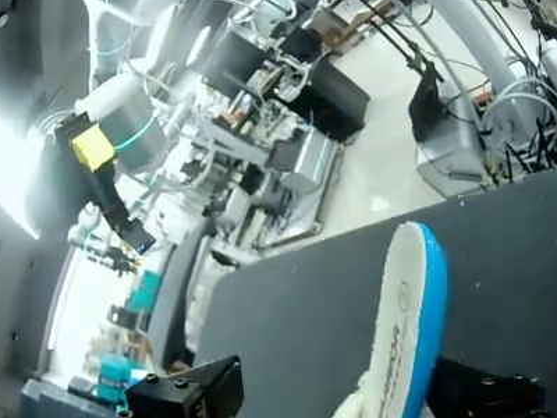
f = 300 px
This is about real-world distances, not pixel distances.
For the log: distance between the point at column 219, row 162 and the point at column 280, row 238?

6.6 ft

When you look at this picture and think about how far things are from the camera, which would you say is nearer, the point at column 522, row 169 or the point at column 280, row 238?

the point at column 522, row 169

Given the point at column 219, row 162 and the point at column 151, row 283, return the one closer to the camera.

the point at column 151, row 283

Report the depth value at the point at column 479, row 113.

2.7 ft

